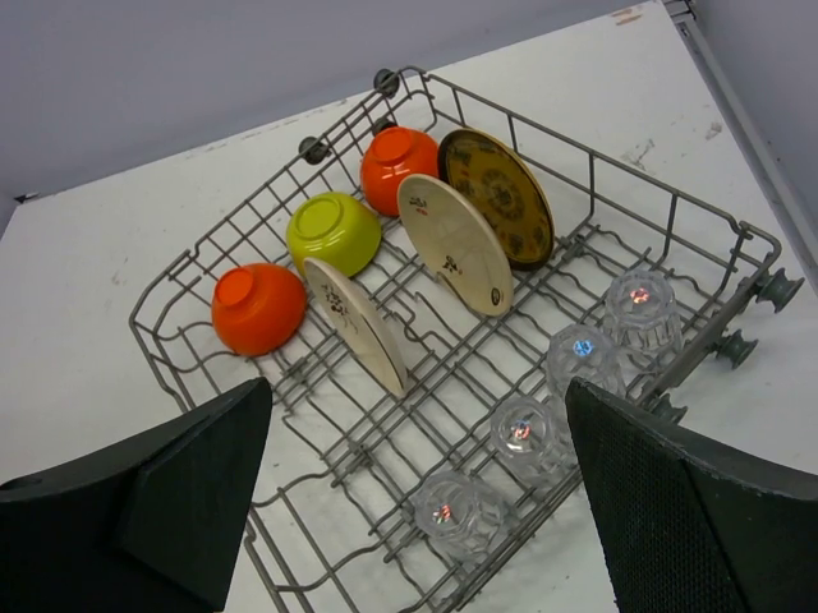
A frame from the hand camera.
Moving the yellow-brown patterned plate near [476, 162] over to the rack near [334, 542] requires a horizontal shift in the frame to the left.
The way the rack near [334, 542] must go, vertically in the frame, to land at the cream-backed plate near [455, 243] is up.
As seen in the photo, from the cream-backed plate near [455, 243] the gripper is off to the left.
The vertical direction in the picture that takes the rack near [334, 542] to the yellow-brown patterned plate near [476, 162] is up.
